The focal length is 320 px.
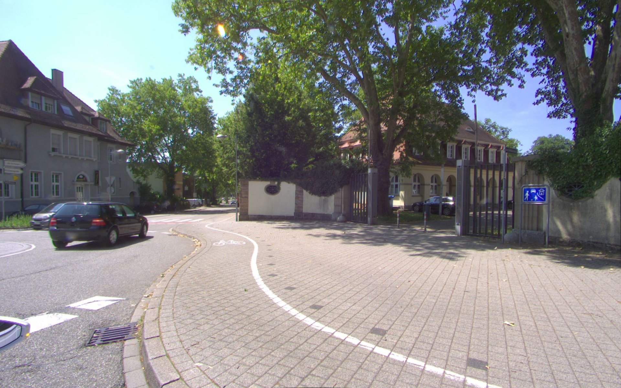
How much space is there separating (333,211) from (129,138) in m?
39.0

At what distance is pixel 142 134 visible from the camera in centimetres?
4287

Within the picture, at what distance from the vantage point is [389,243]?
10.7 m

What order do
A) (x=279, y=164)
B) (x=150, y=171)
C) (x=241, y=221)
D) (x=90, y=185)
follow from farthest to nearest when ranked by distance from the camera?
(x=150, y=171), (x=90, y=185), (x=279, y=164), (x=241, y=221)

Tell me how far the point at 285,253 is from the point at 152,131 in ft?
129

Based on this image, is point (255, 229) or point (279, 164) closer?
point (255, 229)

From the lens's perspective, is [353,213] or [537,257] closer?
[537,257]

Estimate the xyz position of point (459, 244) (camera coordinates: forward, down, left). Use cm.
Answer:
(1067, 143, -498)

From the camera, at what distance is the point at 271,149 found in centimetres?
2246

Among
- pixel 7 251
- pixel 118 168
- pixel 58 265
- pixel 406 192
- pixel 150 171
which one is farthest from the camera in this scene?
pixel 150 171

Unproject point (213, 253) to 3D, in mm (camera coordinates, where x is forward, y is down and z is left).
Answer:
(8436, 1377, 2593)

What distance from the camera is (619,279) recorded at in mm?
5660

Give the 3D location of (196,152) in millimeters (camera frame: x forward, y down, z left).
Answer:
(46629, -6712, 16860)

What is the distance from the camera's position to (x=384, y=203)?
21.3 meters

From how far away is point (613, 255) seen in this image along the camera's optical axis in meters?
8.24

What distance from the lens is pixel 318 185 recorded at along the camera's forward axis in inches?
818

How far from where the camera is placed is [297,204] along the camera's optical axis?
2167cm

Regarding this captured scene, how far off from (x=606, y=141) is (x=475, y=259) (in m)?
4.94

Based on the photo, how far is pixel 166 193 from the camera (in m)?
47.7

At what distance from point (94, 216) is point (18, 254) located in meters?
1.93

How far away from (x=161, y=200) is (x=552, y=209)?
46.3 m

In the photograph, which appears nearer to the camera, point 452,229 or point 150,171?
point 452,229

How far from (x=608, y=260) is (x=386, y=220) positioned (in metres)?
12.4
